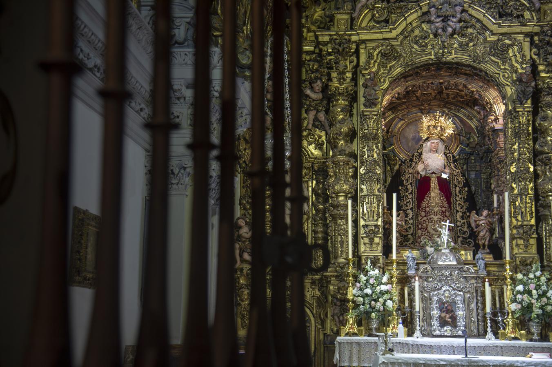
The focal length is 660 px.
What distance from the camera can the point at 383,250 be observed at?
585 inches

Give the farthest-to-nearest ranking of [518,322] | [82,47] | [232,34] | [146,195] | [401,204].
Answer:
[401,204] → [518,322] → [146,195] → [82,47] → [232,34]

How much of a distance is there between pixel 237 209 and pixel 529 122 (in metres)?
6.57

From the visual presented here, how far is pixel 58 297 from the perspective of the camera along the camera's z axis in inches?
48.5

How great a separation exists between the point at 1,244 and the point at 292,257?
2585 mm

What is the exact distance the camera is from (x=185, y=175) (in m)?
9.18

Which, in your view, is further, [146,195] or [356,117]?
[356,117]

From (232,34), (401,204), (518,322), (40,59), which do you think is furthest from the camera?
(401,204)

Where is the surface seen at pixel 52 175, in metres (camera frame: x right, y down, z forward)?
(-0.42, -0.02, 1.25)

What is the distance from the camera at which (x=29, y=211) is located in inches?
135

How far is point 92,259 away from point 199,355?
549cm

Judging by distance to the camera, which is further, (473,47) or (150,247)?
(473,47)

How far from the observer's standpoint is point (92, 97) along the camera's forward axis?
6.95 metres

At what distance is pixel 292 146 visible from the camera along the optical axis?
2293mm

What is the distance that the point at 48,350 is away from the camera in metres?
1.19

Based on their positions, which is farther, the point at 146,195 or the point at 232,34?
the point at 146,195

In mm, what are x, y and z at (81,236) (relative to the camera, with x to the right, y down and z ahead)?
(-1896, 514, 6441)

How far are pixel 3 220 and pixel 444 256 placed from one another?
1144 cm

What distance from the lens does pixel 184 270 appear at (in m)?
9.41

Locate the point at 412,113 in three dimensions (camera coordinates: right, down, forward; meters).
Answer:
(3.48, -1.80, 16.92)

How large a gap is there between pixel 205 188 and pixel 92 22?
5.41 meters

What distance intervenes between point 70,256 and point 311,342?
28.9 feet

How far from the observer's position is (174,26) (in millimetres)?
8383
